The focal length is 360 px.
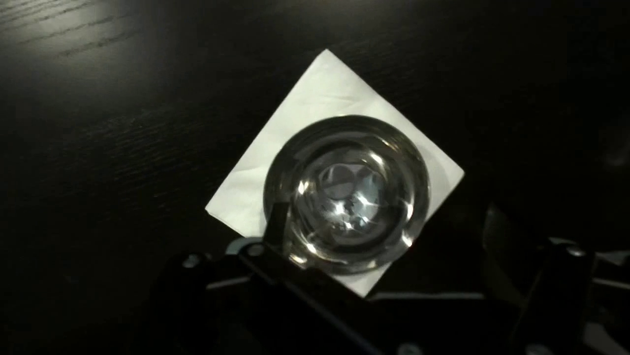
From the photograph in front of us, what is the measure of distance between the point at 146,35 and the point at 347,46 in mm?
160

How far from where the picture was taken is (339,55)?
297mm

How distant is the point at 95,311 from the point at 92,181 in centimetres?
12.0

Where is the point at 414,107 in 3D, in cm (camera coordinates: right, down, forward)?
(8.3, -6.2, 31.0)

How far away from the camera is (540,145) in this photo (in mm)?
325

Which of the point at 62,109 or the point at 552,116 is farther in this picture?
the point at 552,116

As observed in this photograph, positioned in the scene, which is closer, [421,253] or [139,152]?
[139,152]

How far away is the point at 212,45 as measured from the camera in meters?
0.289

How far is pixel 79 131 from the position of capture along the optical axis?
29.5cm

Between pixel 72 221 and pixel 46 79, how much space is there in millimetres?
117

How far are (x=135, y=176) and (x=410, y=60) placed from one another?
0.822 ft

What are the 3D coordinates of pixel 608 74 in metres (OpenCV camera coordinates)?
(0.255, -0.092, 0.317)

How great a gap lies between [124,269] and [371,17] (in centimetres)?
30.3

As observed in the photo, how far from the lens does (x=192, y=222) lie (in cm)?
31.5

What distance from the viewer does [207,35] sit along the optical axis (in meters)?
0.287

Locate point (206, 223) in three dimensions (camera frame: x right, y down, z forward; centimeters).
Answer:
(-9.7, 3.9, 31.7)

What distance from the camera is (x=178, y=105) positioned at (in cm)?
29.6

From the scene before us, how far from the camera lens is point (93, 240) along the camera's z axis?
0.313 m

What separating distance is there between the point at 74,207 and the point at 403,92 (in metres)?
0.295

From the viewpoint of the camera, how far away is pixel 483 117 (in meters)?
0.316
